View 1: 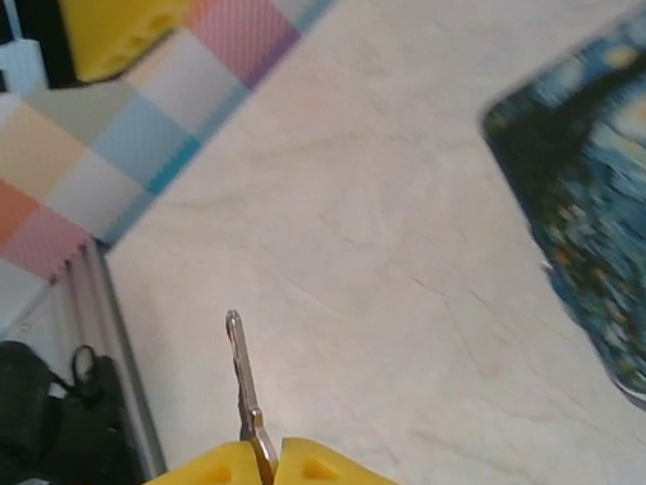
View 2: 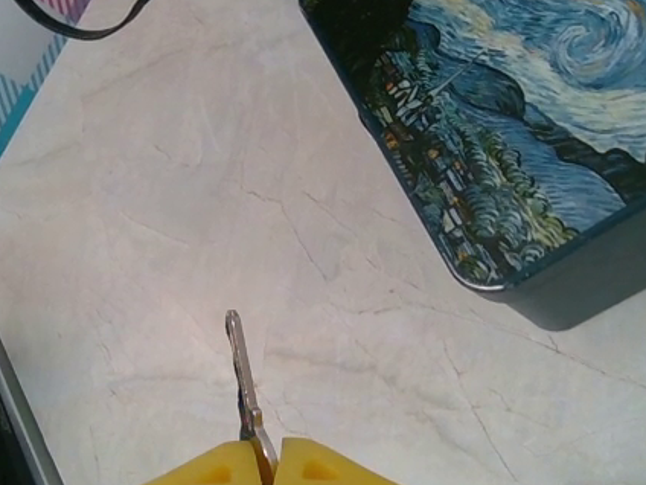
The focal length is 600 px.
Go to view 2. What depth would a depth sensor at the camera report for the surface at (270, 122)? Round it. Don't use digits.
fourteen inches
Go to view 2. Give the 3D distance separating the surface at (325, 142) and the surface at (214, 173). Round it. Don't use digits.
three inches
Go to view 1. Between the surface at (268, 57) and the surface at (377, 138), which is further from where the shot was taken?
the surface at (268, 57)
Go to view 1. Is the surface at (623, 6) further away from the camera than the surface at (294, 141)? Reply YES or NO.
NO
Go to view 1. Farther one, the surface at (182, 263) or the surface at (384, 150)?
the surface at (182, 263)
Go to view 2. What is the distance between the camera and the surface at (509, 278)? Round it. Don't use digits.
seven inches
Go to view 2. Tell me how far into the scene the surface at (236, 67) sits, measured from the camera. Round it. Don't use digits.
sixteen inches
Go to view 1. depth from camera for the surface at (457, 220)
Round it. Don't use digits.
sixteen inches
